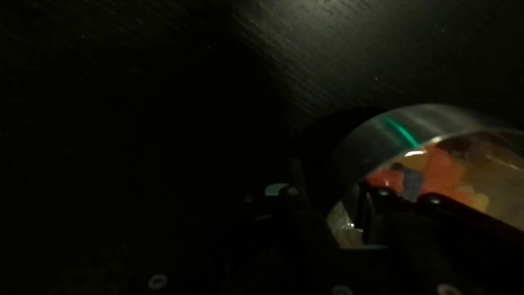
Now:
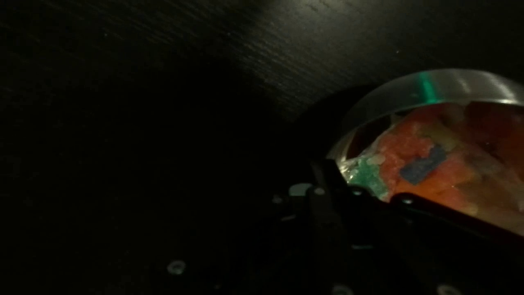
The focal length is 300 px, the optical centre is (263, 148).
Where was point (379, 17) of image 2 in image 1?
[360, 43]
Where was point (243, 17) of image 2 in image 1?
[224, 31]
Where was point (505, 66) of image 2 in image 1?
[480, 102]
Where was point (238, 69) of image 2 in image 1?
[216, 81]
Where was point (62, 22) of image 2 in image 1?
[37, 19]
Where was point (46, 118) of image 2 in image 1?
[16, 114]
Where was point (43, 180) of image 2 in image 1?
[9, 175]
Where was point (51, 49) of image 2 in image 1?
[25, 46]
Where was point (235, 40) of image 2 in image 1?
[215, 53]
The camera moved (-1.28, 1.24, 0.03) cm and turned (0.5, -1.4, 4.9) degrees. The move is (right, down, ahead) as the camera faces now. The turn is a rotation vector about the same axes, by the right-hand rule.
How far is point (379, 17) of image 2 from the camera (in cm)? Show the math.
Same point in image 1: (360, 43)
Lens distortion: small
With the camera's turn undone = (360, 43) rotated by (-0.5, 1.4, -4.9) degrees = (359, 37)
Shift in x = 359 - 379 = -20 px
Pixels from centre = 359 - 263 = 96 px
Depth = (focal length × move right - pixels from centre × move ahead) / shift = (300 × (-1.28) - 96 × 0.03) / (-20) = (-384 - 2.88) / (-20) = -386.88 / (-20) = 19.3 cm
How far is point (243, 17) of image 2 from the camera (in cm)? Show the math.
Same point in image 1: (224, 31)
Lens distortion: small
With the camera's turn undone = (224, 31) rotated by (-0.5, 1.4, -4.9) degrees = (222, 38)
Shift in x = 222 - 243 = -21 px
Pixels from centre = 222 - 263 = -41 px
Depth = (focal length × move right - pixels from centre × move ahead) / shift = (300 × (-1.28) - (-41) × 0.03) / (-21) = (-384 - (-1.23)) / (-21) = -382.77 / (-21) = 18.2 cm
